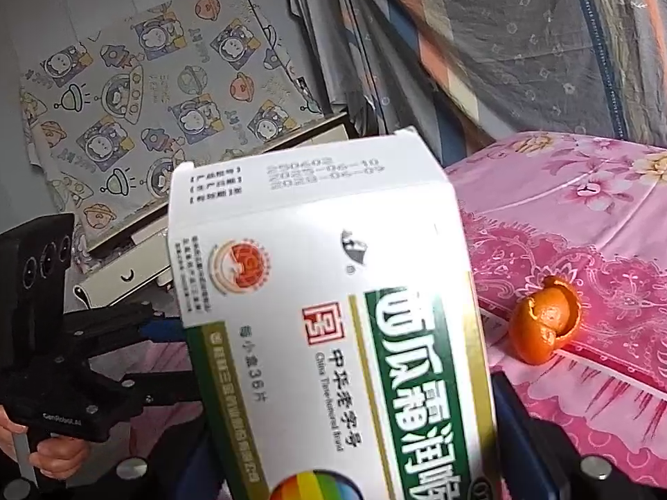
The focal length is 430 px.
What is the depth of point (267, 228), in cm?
8.6
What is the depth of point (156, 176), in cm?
219.3
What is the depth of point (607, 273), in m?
0.329
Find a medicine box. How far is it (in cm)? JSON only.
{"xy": [336, 367], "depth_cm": 8.8}
